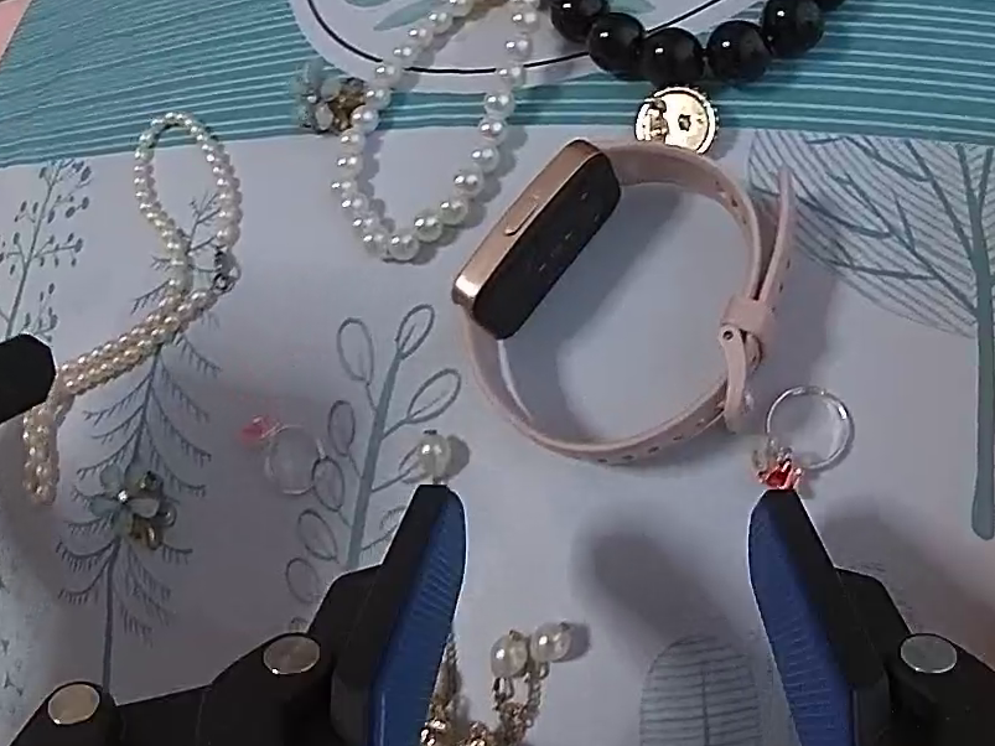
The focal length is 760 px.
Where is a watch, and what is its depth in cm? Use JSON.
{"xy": [571, 197], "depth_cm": 15.2}
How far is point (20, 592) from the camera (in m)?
0.188
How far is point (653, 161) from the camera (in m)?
0.162
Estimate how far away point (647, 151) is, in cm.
16.0
